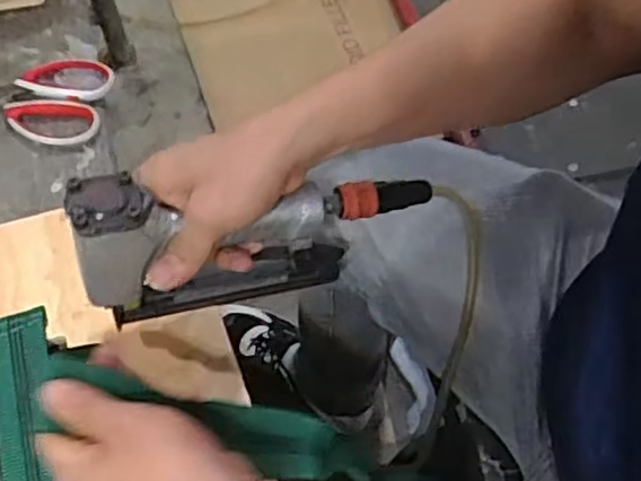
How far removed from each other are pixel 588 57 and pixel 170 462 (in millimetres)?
352

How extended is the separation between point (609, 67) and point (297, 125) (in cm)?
20.7

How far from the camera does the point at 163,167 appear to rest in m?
0.467

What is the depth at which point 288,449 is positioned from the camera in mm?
499

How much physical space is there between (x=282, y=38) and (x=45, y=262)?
35.37 inches

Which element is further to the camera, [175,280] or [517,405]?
[517,405]

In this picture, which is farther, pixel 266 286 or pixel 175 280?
pixel 266 286

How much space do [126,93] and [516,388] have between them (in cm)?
104.1

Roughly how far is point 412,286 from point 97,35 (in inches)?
40.58

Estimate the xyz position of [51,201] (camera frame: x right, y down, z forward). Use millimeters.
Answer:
(-243, -35, 647)

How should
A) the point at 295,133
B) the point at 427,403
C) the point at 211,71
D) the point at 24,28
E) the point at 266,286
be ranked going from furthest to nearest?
the point at 211,71
the point at 427,403
the point at 24,28
the point at 266,286
the point at 295,133

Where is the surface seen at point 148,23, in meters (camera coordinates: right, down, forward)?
(-0.346, -0.436, 1.440)

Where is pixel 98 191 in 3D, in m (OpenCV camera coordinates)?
(-0.138, -0.031, 0.446)

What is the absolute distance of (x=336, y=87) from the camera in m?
0.452

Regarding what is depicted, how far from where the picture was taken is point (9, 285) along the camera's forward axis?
585mm

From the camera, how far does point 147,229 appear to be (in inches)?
17.79

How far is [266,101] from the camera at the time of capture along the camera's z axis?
1345 millimetres

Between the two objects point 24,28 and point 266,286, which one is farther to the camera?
point 24,28

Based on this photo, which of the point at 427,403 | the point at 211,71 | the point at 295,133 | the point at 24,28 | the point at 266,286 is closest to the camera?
the point at 295,133

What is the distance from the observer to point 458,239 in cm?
58.6

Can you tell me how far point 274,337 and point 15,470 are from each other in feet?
1.799

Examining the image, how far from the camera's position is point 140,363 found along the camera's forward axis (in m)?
0.556

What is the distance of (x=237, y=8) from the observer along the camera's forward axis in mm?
1396
